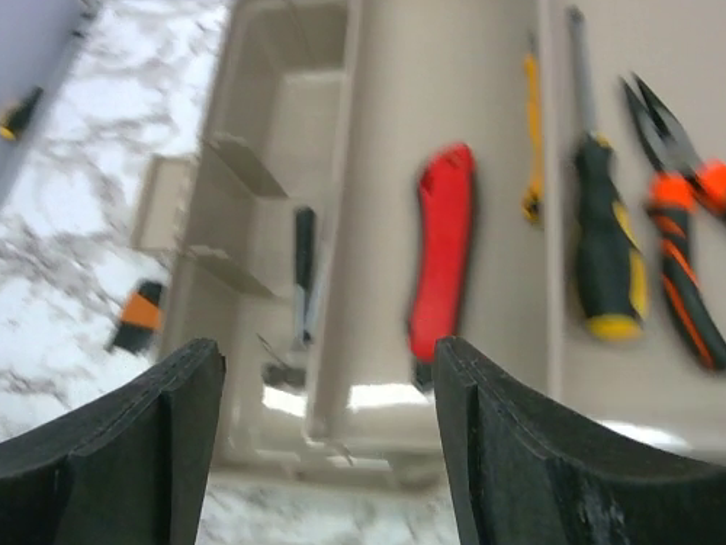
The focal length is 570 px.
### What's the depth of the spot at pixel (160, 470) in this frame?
I'd estimate 9.9 centimeters.

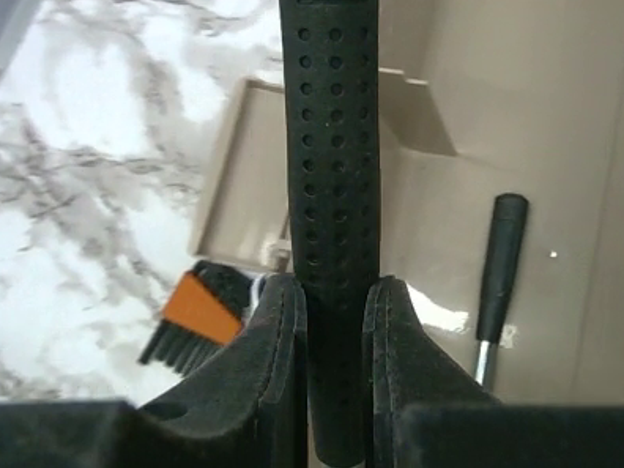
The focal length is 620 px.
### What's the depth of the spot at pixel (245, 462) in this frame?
I'd estimate 5.9 centimeters.

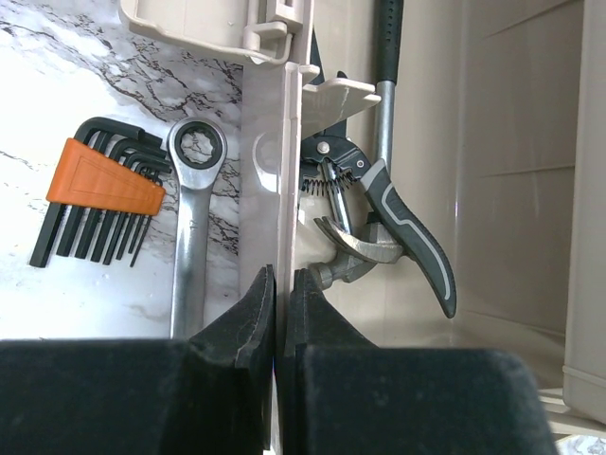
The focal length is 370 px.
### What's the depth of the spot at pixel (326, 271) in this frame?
I'd estimate 23.4 centimeters.

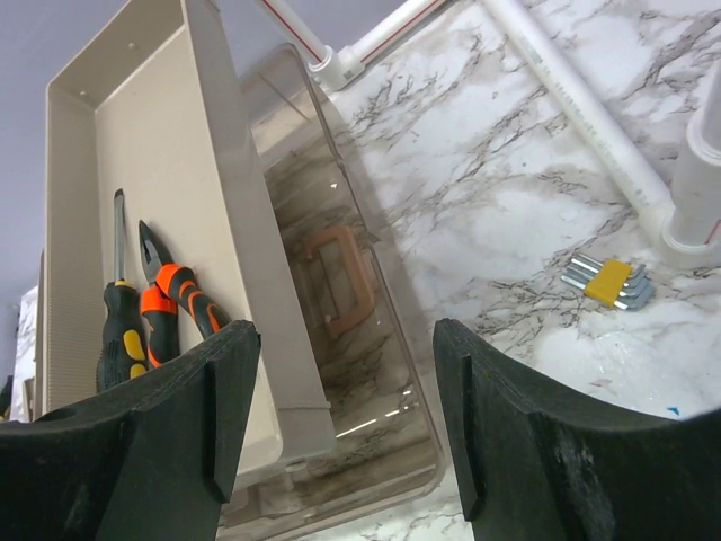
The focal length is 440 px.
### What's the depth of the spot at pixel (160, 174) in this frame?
I'd estimate 33.1 centimeters.

